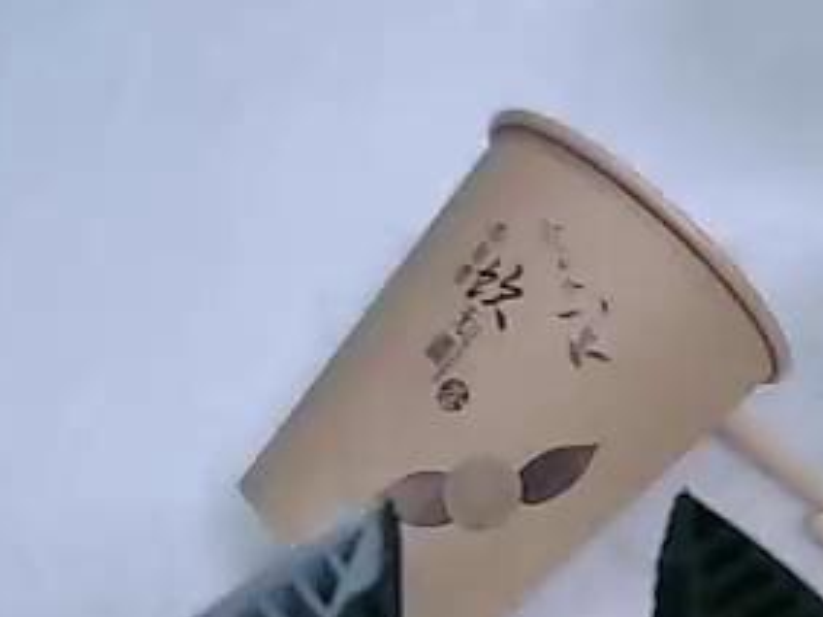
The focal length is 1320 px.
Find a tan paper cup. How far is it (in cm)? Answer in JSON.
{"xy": [565, 333], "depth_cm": 20.1}
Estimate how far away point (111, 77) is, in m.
0.341
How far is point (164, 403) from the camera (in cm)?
28.1
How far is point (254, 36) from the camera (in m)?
0.334
